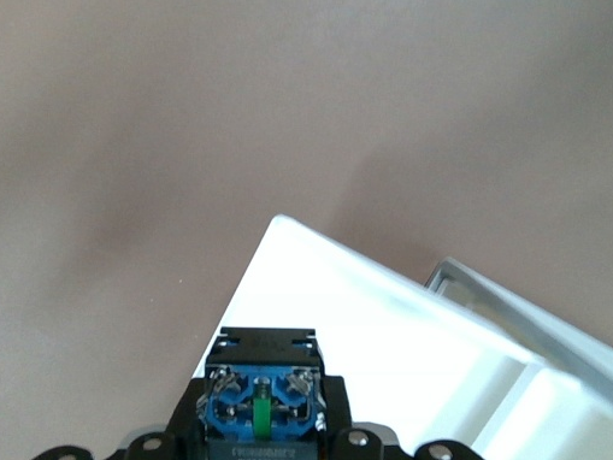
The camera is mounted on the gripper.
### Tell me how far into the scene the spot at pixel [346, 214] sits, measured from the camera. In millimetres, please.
about 440 mm

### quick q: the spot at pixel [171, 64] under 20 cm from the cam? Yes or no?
no

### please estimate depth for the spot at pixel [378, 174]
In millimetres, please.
about 434 mm

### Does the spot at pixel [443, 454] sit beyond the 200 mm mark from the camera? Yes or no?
no

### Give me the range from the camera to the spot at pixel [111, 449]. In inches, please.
about 18.8 in

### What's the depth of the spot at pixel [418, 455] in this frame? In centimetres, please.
about 10.8 cm

